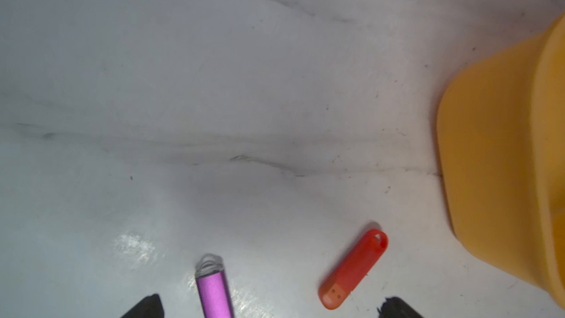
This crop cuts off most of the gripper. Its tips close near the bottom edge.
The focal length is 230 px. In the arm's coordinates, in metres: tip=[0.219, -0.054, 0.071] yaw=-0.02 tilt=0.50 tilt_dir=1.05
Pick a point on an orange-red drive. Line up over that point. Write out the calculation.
Orange-red drive: pixel (353, 269)
Spot straight below the gripper: (254, 259)
Offset right in the image ≈ 0.068 m
Offset up in the image ≈ -0.010 m
Image right, in the arm's axes = (cos(yaw), sin(yaw)) = (cos(-0.02), sin(-0.02)) = (1.000, -0.020)
Image up, in the arm's axes = (-sin(yaw), cos(yaw)) = (0.020, 1.000)
Move = offset right * image right + offset up * image up = 0.068 * (1.000, -0.020) + (-0.010) * (0.020, 1.000) = (0.068, -0.011) m
Target = tip + move = (0.219, -0.054) + (0.068, -0.011) = (0.287, -0.065) m
Distance to move = sqrt(0.068^2 + (-0.011)^2) = 0.069 m
Lined up before moving (within 0.02 m)? 0.069 >= 0.02, so no
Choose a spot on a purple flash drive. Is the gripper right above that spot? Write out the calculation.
Purple flash drive: pixel (211, 275)
Spot straight below the gripper: (254, 259)
Offset right in the image ≈ -0.027 m
Offset up in the image ≈ -0.006 m
Image right, in the arm's axes = (cos(yaw), sin(yaw)) = (cos(-0.02), sin(-0.02)) = (1.000, -0.020)
Image up, in the arm's axes = (-sin(yaw), cos(yaw)) = (0.020, 1.000)
Move = offset right * image right + offset up * image up = -0.027 * (1.000, -0.020) + (-0.006) * (0.020, 1.000) = (-0.027, -0.005) m
Target = tip + move = (0.219, -0.054) + (-0.027, -0.005) = (0.192, -0.059) m
Distance to move = sqrt((-0.027)^2 + (-0.005)^2) = 0.027 m
Lined up (within 0.02 m)? 0.027 >= 0.02, so no
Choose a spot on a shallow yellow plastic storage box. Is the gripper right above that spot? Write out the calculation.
Shallow yellow plastic storage box: pixel (522, 109)
Spot straight below the gripper: (254, 259)
Offset right in the image ≈ 0.118 m
Offset up in the image ≈ 0.081 m
Image right, in the arm's axes = (cos(yaw), sin(yaw)) = (cos(-0.02), sin(-0.02)) = (1.000, -0.020)
Image up, in the arm's axes = (-sin(yaw), cos(yaw)) = (0.020, 1.000)
Move = offset right * image right + offset up * image up = 0.118 * (1.000, -0.020) + 0.081 * (0.020, 1.000) = (0.120, 0.079) m
Target = tip + move = (0.219, -0.054) + (0.120, 0.079) = (0.339, 0.025) m
Distance to move = sqrt(0.120^2 + 0.079^2) = 0.144 m
Lined up (within 0.02 m)? 0.144 >= 0.02, so no
